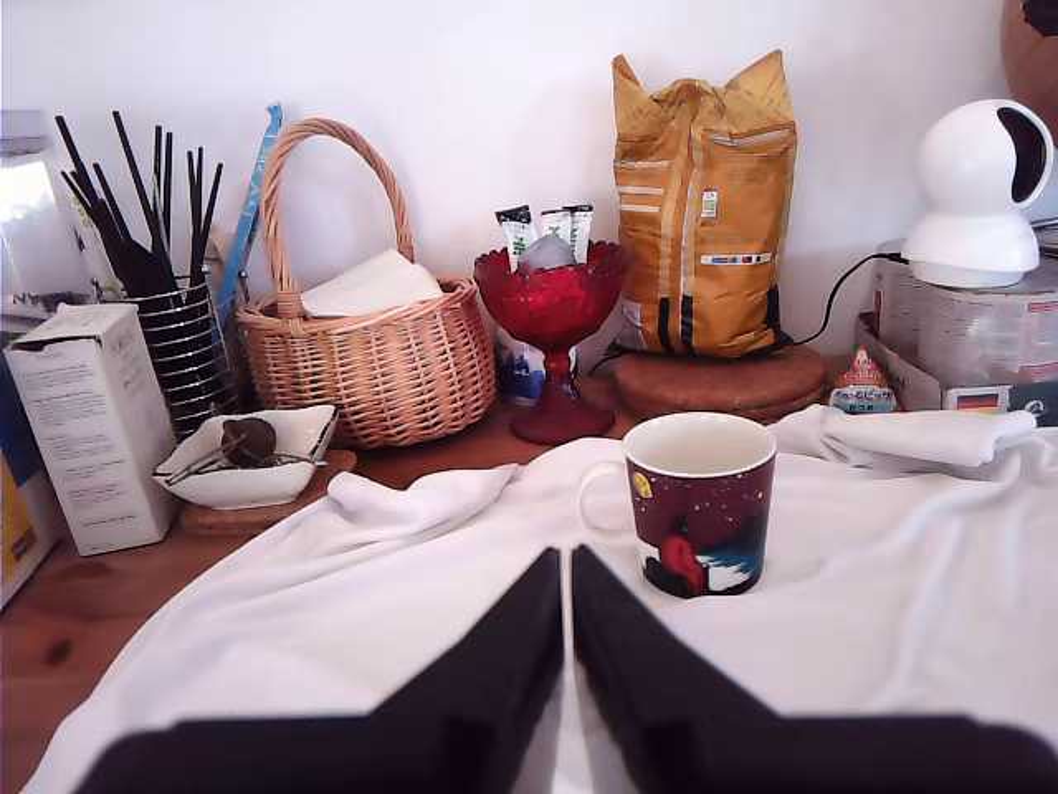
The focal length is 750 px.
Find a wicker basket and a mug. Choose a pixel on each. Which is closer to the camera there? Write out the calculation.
Wicker basket: pixel (367, 354), depth ≈ 58.2 cm
Mug: pixel (703, 505), depth ≈ 38.4 cm
Compare the depths: 38.4 < 58.2
Answer: mug
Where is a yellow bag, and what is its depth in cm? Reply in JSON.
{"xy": [703, 205], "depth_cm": 62.0}
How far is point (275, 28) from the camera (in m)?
0.678
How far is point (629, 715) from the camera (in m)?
0.079
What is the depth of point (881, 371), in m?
0.633
